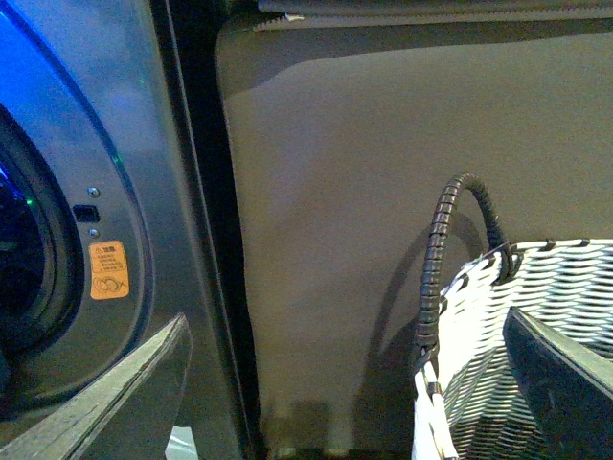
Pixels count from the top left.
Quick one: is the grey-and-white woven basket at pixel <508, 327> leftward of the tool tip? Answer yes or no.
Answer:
no
